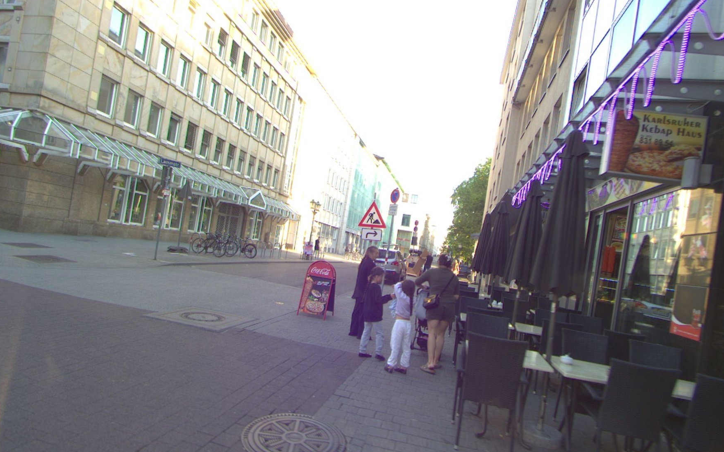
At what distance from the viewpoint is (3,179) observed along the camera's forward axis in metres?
15.0

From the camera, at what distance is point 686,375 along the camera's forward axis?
13.0 ft

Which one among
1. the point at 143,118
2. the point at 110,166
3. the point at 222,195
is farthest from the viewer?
the point at 222,195

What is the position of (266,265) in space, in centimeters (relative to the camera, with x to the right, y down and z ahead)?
(-460, 181, 1940)

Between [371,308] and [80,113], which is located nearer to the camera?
[371,308]

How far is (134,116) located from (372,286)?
1892cm

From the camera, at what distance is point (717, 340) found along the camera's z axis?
12.6 feet

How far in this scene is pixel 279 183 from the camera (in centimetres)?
3541

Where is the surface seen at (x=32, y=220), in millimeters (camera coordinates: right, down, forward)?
(-12374, -209, 15073)

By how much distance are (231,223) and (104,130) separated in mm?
14277

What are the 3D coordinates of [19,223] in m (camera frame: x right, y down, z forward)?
(-12.50, -0.09, 14.64)

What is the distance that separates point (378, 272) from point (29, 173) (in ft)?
51.5

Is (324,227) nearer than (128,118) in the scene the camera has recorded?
No

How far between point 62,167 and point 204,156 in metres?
9.55

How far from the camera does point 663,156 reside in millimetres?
4408

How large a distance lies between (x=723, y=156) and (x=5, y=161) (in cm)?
2013

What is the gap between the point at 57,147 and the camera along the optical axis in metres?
15.7

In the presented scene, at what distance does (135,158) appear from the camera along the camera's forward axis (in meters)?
18.0

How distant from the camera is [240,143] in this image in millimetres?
28470

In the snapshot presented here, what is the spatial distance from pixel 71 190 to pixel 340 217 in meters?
40.3

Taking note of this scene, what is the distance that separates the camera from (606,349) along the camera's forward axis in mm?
4149

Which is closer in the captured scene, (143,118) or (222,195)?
(143,118)

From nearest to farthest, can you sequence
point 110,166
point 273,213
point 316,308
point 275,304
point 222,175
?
point 316,308 → point 275,304 → point 110,166 → point 222,175 → point 273,213
